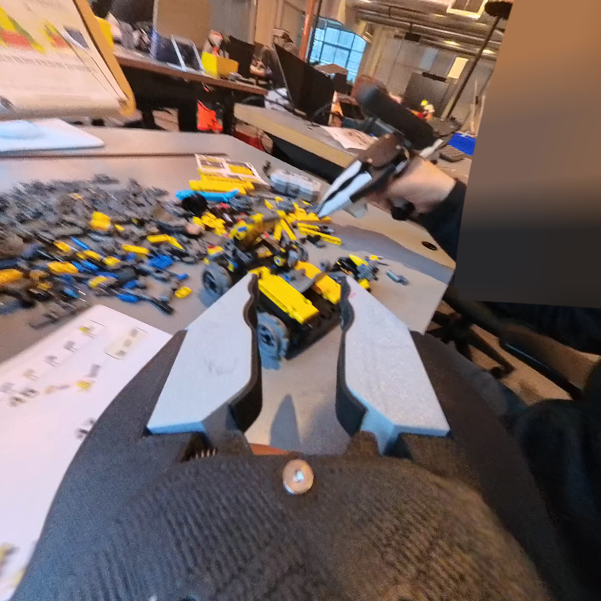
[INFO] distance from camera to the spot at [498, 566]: 0.040m
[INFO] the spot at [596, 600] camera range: 0.153m
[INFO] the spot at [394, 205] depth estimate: 0.425m
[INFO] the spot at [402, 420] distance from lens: 0.064m
